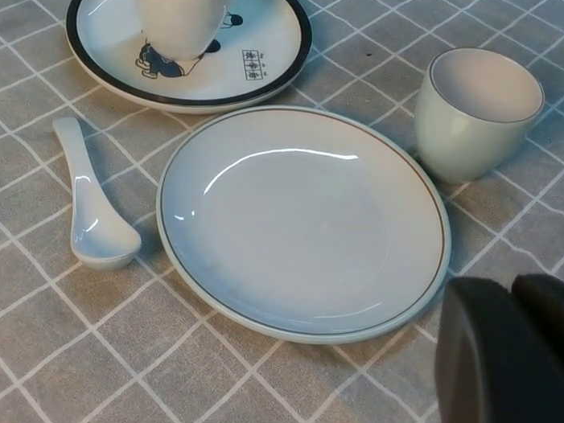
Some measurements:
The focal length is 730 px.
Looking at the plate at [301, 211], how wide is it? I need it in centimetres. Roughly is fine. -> 18 cm
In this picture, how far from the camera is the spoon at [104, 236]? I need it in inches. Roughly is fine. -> 17 in
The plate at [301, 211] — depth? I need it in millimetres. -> 468 mm
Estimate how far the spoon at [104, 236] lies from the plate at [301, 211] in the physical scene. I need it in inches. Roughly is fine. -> 5 in
